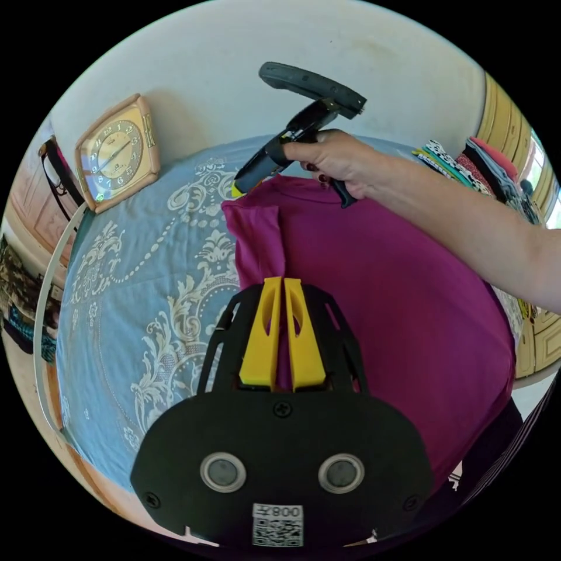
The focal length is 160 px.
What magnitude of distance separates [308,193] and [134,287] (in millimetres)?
408

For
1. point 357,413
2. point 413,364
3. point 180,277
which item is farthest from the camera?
point 180,277

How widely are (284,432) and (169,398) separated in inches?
9.50

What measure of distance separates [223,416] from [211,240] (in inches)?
11.70

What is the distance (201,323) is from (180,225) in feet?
0.771

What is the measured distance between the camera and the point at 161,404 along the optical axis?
165 millimetres

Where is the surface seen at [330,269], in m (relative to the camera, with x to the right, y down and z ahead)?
(0.074, -0.025, 0.245)

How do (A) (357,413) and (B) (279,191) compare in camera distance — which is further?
(B) (279,191)

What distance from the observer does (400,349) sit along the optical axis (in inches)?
7.67

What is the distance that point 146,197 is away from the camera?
0.381m

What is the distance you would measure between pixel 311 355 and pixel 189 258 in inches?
11.12

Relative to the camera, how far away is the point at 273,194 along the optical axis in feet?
1.048

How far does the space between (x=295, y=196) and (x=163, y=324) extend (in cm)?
34.3

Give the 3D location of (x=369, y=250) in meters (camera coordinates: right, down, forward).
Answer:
(0.151, -0.060, 0.258)

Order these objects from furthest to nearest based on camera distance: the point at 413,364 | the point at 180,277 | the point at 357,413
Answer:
the point at 180,277 → the point at 413,364 → the point at 357,413

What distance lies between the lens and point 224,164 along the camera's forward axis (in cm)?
41.2

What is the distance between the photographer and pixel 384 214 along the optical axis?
11.46 inches

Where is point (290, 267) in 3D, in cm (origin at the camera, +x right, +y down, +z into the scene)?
(1.2, -2.7, 24.9)

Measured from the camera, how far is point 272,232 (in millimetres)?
266

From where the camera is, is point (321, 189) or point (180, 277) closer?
point (180, 277)

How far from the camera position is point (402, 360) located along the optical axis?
18.8 centimetres

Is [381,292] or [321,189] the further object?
[321,189]

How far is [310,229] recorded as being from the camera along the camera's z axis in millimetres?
276
